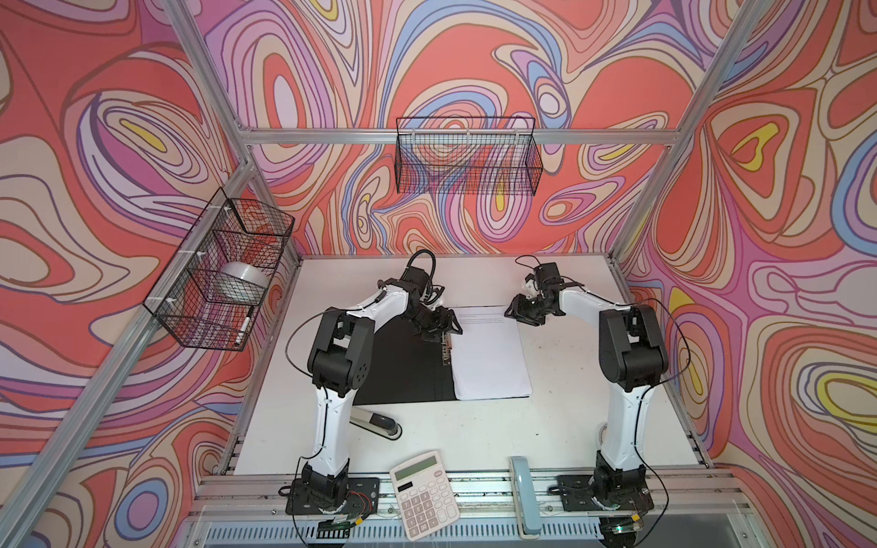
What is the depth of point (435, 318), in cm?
88.8
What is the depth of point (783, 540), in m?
0.67
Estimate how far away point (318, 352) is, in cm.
57.7
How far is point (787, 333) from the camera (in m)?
0.65
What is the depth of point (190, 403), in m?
0.75
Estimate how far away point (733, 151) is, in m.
0.77
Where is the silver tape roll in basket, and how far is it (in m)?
(240, 281), 0.716 m
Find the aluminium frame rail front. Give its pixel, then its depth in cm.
(699, 514), 74.8 cm
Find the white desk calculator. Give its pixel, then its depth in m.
(426, 498), 0.728 m
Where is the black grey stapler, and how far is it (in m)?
(384, 426), 0.794 m
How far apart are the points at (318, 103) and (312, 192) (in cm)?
28.1
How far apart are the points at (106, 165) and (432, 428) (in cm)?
83.0
